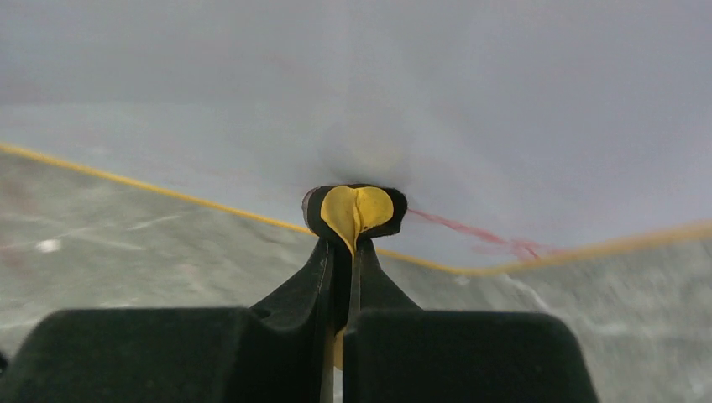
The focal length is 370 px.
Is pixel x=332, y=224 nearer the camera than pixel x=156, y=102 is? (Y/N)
Y
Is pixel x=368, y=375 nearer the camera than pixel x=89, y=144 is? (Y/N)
Y
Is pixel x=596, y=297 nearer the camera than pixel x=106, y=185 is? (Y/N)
N
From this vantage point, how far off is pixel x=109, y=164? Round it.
21 cm
